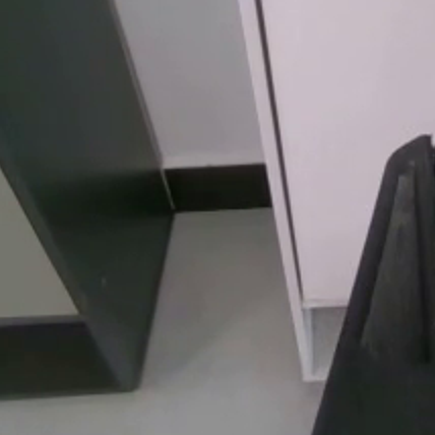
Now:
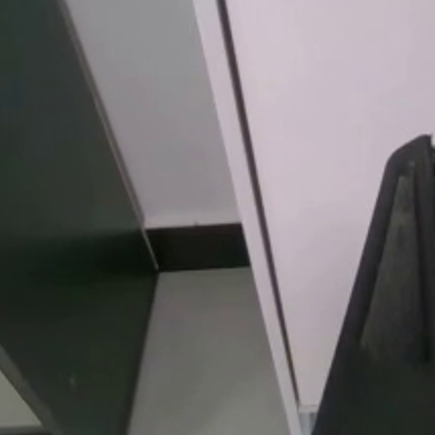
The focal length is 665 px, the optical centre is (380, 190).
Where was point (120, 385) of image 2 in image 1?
[142, 300]
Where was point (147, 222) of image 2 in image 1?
[165, 162]
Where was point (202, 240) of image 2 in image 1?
[214, 180]
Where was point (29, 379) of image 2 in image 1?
[69, 268]
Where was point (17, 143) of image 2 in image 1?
[60, 66]
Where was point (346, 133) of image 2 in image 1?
[342, 28]
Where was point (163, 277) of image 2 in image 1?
[179, 217]
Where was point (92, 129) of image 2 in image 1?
[119, 69]
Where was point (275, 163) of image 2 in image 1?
[284, 56]
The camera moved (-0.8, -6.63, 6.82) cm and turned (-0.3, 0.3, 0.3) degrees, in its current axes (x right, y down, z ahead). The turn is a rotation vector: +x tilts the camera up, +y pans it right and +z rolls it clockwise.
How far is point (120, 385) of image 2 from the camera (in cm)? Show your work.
In image 1: (142, 300)
Lens distortion: small
With the camera's turn undone = (142, 300) rotated by (0.3, -0.3, -0.3) degrees = (139, 298)
Parallax in y = 298 − 385 = -87 px
Pixels from centre = 298 − 190 = 108 px
Depth = (focal length × move down − pixels from centre × move ahead) ÷ parallax = (665 × (-6.63) − 108 × 6.82) ÷ (-87) = (-4408.95 − 736.56) ÷ (-87) = -5145.51 ÷ (-87) = 59.1 cm
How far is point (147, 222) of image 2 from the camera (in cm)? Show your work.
In image 1: (165, 162)
Lens distortion: small
With the camera's turn undone = (165, 162) rotated by (0.3, -0.3, -0.3) degrees = (161, 160)
Parallax in y = 160 − 222 = -62 px
Pixels from centre = 160 − 190 = -30 px
Depth = (focal length × move down − pixels from centre × move ahead) ÷ parallax = (665 × (-6.63) − (-30) × 6.82) ÷ (-62) = (-4408.95 − (-204.6)) ÷ (-62) = -4204.35 ÷ (-62) = 67.8 cm
